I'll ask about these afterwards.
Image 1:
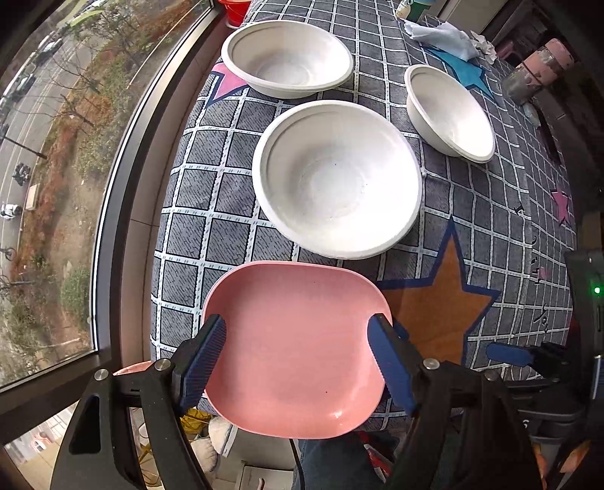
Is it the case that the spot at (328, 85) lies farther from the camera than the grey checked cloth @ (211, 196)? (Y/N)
N
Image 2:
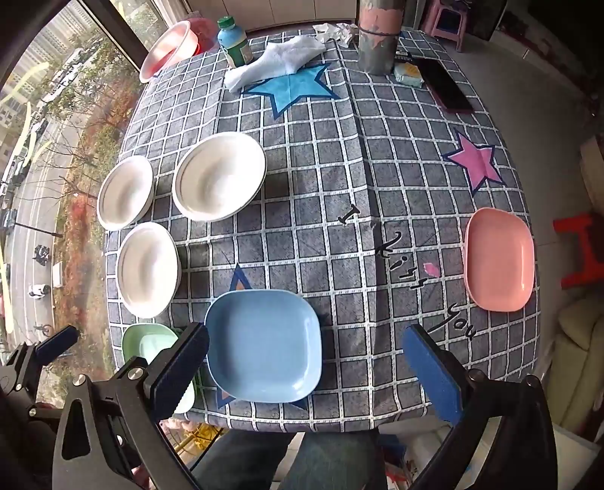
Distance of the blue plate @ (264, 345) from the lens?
That's 27.8 centimetres.
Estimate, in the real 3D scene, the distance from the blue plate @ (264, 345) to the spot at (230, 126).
Around 34.3 centimetres.
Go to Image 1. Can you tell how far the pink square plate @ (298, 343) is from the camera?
The depth is 22.9 centimetres.
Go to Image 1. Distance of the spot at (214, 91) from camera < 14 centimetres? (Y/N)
N
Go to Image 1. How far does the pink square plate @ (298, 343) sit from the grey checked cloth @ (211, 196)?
About 18.8 centimetres.
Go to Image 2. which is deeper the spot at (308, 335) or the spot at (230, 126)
The spot at (230, 126), I'd say.
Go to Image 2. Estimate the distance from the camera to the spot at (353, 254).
Approximately 28.4 centimetres.
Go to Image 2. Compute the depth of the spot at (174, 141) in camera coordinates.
Somewhere near 34.4 centimetres.
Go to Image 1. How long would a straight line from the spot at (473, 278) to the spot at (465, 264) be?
Just about 2.8 centimetres.
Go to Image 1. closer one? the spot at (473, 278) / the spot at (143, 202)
Looks like the spot at (473, 278).
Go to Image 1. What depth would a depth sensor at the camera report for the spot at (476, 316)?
26.0 centimetres.
